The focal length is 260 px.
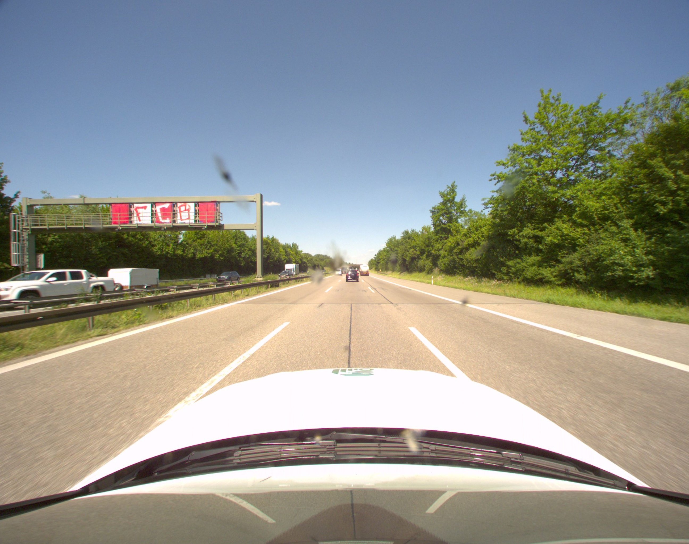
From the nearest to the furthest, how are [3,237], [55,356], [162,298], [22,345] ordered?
[55,356] → [22,345] → [162,298] → [3,237]

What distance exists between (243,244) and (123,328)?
220ft

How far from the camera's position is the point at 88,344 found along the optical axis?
5410mm

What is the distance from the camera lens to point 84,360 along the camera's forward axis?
4.41 metres

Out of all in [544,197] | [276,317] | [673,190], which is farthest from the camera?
[544,197]

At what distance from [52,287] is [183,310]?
4.86 meters

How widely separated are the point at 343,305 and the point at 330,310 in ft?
4.61

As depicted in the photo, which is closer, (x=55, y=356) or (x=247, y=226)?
(x=55, y=356)

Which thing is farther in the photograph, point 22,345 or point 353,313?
point 353,313

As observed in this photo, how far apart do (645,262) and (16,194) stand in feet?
153

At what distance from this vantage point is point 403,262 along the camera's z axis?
70050mm

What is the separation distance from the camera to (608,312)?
8.96 metres

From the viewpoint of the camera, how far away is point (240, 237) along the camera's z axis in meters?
67.0

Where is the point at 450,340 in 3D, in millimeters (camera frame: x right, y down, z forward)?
(2129, 1459, 5435)

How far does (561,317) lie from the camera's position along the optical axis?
8127mm

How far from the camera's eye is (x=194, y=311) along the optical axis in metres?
9.58

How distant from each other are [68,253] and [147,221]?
1242 centimetres

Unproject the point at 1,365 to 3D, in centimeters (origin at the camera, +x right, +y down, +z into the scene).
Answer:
(-567, 152, 420)

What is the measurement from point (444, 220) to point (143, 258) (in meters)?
47.7

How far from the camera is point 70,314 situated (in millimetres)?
5951

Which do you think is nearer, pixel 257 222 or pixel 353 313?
pixel 353 313

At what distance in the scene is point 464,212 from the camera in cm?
4227

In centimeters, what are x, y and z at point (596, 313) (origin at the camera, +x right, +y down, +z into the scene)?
(850, 145, 885)
